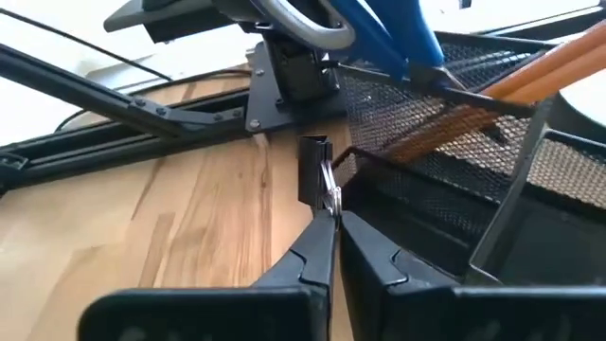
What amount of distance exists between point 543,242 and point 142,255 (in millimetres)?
281

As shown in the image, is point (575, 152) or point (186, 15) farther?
point (186, 15)

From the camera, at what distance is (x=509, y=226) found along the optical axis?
0.191 m

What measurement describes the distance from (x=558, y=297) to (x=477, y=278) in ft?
0.378

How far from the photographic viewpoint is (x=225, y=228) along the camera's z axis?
245mm

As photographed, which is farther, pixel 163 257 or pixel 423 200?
pixel 163 257

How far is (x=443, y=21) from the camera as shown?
16.01 inches

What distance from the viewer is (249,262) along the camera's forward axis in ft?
0.718

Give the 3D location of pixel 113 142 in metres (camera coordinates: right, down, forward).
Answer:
(-0.223, -0.032, 0.349)

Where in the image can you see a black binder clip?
(314, 170)

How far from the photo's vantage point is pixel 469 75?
150 mm

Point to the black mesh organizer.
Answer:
(445, 142)

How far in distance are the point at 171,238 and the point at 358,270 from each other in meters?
0.216

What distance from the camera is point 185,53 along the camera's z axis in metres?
0.540

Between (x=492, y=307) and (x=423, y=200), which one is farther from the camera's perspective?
(x=423, y=200)

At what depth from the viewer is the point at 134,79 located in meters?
0.493

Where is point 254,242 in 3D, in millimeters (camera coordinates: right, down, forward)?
(-41, 53, 230)

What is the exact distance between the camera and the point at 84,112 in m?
0.452

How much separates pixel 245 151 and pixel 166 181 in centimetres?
8.4
